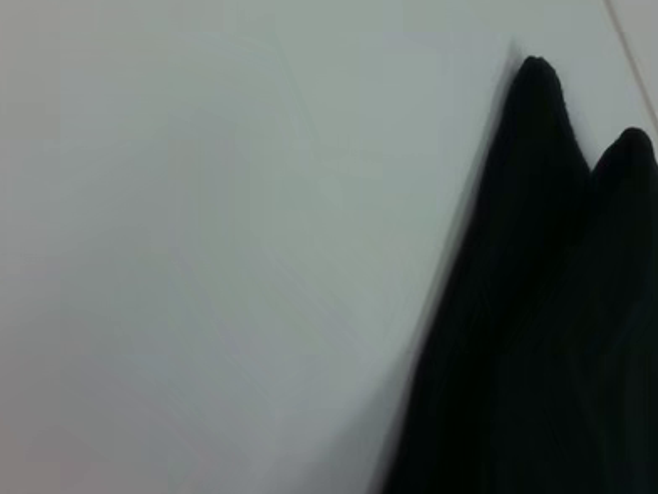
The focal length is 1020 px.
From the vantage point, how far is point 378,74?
0.750 feet

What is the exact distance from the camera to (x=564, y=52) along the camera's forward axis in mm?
314

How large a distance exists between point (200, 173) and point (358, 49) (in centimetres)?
5.9

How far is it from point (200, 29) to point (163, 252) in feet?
0.136

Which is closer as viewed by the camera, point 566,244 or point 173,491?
point 173,491

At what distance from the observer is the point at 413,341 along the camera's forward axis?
23.1cm

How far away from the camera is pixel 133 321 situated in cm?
16.5

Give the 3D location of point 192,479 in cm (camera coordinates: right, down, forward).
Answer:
(-2.3, 3.9, 17.2)

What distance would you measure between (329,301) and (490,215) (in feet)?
0.226

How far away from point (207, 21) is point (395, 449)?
0.325 feet

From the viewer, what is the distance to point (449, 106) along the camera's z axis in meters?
0.253

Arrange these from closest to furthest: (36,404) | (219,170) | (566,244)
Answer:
(36,404), (219,170), (566,244)

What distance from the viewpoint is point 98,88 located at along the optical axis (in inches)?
6.33

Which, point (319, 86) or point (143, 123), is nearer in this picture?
point (143, 123)

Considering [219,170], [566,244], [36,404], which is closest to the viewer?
[36,404]

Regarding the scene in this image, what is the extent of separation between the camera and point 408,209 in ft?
0.768

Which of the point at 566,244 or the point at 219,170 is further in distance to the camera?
the point at 566,244

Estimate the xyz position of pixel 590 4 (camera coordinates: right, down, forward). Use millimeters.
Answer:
(84, -78, 336)

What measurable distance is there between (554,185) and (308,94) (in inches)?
3.96

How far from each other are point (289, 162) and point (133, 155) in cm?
4.2

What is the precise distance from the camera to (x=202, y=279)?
0.179 metres

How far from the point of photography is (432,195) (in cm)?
24.3

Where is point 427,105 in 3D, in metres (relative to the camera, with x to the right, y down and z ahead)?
(0.023, -0.034, 0.245)
